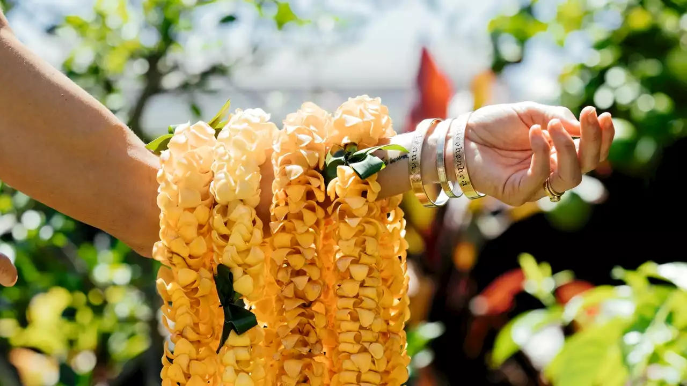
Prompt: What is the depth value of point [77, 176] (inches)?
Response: 31.6

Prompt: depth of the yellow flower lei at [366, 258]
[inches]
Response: 30.2

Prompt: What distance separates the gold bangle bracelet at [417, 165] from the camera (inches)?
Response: 30.3

